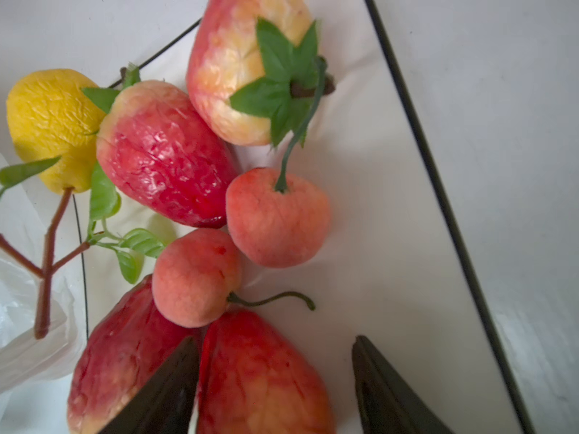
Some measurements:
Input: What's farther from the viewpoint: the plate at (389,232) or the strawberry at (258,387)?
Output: The plate.
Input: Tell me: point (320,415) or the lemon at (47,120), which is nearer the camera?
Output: Point (320,415).
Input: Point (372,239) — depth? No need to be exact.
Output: 11 centimeters.
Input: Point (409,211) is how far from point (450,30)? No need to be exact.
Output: 7 centimeters.
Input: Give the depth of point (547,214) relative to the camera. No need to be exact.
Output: 9 centimeters.
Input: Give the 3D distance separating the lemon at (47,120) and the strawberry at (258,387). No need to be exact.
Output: 15 centimeters.
